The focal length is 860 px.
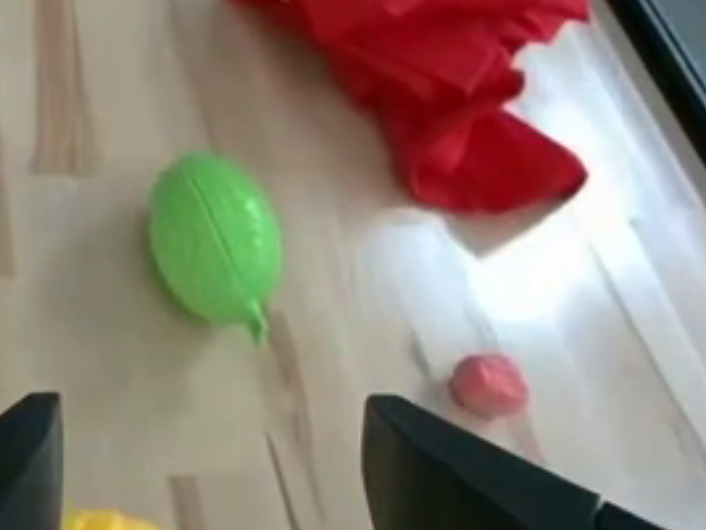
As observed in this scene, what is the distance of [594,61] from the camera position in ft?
1.966

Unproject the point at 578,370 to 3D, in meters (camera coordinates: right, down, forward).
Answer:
(0.101, 0.050, 0.435)

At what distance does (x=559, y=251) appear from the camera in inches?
18.75

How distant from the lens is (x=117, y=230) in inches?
13.21

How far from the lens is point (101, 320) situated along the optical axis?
0.310 m

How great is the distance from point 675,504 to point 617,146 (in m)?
0.225

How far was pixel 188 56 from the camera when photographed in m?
0.411

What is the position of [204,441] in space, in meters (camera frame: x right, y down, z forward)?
(-0.054, 0.064, 0.308)

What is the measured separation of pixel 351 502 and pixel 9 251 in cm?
16.0

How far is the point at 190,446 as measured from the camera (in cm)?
30.5

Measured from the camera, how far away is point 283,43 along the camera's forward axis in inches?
17.73

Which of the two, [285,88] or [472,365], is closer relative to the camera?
[472,365]

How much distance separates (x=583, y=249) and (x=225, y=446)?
0.251m

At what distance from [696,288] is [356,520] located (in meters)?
0.279

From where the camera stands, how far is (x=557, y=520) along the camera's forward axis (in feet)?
0.253

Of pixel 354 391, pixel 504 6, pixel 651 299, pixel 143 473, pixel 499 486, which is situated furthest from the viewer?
pixel 651 299

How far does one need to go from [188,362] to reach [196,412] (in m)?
0.020

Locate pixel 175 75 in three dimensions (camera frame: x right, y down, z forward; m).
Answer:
(-0.084, -0.090, 0.399)

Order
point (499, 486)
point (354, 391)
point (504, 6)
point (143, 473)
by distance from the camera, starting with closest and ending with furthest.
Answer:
point (499, 486) → point (143, 473) → point (354, 391) → point (504, 6)

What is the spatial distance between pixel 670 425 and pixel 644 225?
0.418ft

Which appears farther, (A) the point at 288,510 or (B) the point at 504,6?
(B) the point at 504,6

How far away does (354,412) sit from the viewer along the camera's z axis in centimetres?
35.2

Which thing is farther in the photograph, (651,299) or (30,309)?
(651,299)
